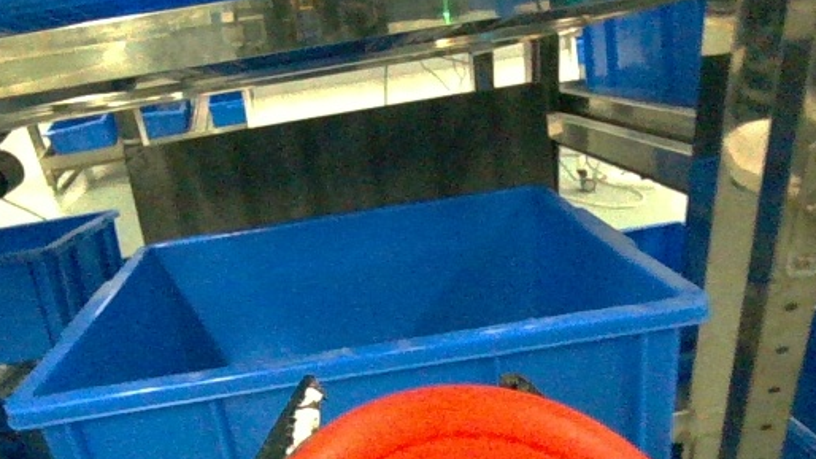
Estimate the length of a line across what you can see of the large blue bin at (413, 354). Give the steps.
Actual size ≈ 44.5 cm
Opposite edges: (46, 435), (700, 292)
Size in pixels = √((700 - 46)² + (435 - 292)²) = 669 px
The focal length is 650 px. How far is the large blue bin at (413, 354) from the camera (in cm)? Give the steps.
Depth = focal length · actual size / size in pixels = 650 · 44.5 / 669 = 43.2 cm
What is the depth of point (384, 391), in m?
0.423
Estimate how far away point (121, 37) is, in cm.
38.0
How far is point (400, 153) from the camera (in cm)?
73.1
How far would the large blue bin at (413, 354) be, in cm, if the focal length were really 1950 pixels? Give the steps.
Depth = focal length · actual size / size in pixels = 1950 · 44.5 / 669 = 129.7 cm
